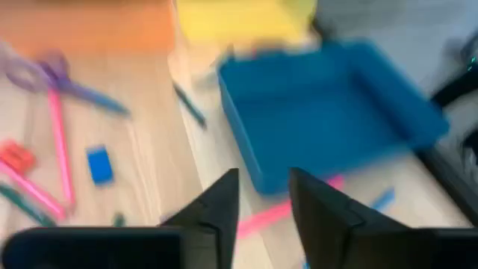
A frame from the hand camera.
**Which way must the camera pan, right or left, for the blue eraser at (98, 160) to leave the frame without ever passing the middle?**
right

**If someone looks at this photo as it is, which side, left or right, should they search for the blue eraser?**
left

